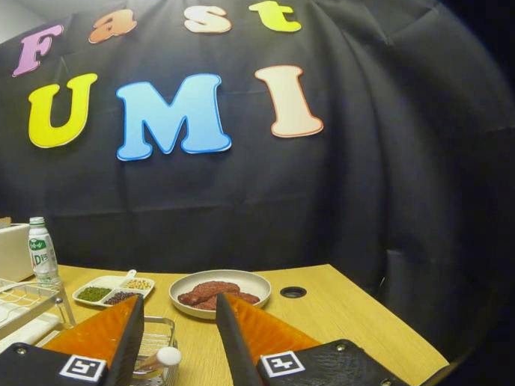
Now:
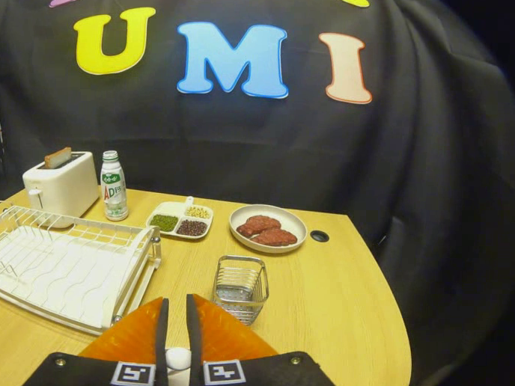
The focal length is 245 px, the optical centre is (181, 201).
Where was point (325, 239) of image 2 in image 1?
[302, 293]
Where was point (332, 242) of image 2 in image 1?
[311, 295]
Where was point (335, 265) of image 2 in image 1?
[315, 318]
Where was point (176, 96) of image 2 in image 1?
[117, 165]
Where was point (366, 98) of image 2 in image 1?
[317, 126]
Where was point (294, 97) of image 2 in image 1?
[239, 146]
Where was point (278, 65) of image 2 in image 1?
[216, 114]
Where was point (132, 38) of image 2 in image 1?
[76, 107]
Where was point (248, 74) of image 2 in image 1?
[186, 130]
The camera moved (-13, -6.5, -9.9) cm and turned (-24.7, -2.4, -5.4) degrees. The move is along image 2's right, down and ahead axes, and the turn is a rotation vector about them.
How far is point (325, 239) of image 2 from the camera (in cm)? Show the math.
In image 1: (302, 293)
Lens distortion: too large to triangulate
Depth by eye ~ 55.9 cm
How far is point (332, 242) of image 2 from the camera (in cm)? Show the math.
In image 1: (311, 295)
Lens distortion: too large to triangulate
Depth by eye ~ 54.0 cm
